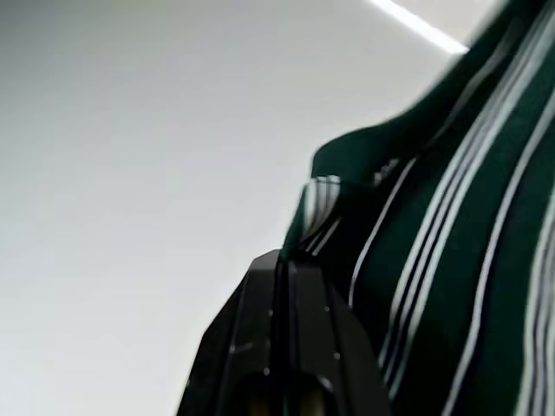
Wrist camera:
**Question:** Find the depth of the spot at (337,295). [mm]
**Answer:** Around 69mm.

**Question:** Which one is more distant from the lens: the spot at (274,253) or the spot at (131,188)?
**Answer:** The spot at (131,188).

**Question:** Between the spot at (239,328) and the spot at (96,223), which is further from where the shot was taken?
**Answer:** The spot at (96,223).

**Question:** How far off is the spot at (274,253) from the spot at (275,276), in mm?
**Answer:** Around 12mm.

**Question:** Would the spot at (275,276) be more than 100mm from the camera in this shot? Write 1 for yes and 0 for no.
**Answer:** 0

